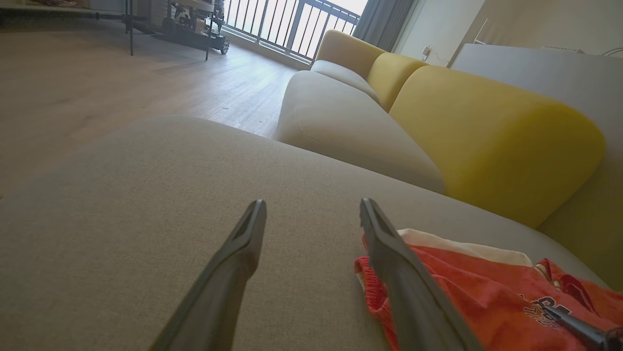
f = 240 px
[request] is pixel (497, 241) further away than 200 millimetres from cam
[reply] yes
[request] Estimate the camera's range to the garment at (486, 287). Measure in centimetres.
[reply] about 27.6 centimetres
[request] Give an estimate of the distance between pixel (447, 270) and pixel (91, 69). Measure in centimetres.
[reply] about 183.2 centimetres
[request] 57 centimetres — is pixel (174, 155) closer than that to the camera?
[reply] yes
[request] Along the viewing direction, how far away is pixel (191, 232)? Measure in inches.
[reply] about 9.0 inches
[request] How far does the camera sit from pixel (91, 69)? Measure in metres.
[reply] about 1.246 metres
